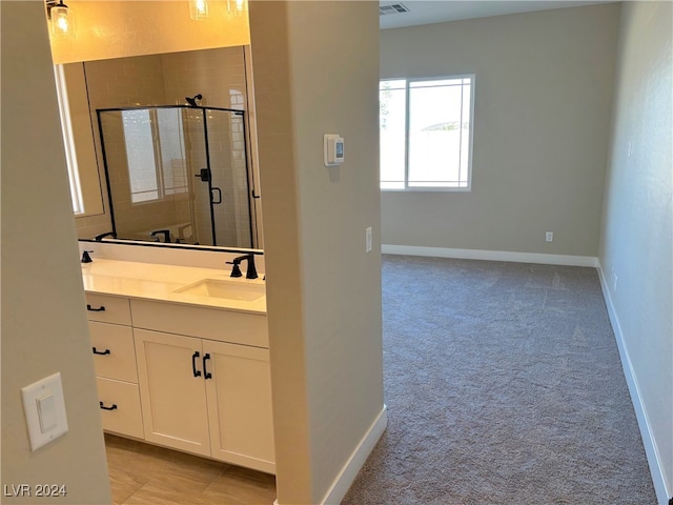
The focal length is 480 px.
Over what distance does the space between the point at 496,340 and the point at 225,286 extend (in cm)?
221

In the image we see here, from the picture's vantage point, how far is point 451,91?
5.88 metres

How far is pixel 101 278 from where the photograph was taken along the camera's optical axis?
245 centimetres

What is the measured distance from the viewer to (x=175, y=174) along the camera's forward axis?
284 centimetres

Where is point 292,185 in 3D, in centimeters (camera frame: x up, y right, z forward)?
(21, -14, 150)

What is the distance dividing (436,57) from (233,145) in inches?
159

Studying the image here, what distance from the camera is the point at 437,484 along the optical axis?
6.91ft

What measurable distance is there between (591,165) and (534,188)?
2.08 ft

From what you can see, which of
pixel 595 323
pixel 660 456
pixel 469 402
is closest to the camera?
pixel 660 456

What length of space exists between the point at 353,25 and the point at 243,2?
915 millimetres

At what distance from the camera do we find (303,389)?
1662mm

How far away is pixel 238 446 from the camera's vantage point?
6.88 ft

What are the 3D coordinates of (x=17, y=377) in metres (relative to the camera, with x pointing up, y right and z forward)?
(-0.18, -0.47, 0.70)

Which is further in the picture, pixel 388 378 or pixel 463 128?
pixel 463 128

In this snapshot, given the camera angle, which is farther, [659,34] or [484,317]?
[484,317]

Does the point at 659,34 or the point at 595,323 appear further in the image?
the point at 595,323

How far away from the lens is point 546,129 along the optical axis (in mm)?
5480

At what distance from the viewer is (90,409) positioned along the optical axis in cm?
84

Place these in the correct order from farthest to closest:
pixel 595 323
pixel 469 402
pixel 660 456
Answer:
1. pixel 595 323
2. pixel 469 402
3. pixel 660 456

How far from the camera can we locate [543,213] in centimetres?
568

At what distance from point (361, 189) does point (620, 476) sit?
1.72 metres

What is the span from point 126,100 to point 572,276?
15.4 feet

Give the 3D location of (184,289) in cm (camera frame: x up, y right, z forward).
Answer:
(-18, -73, 229)
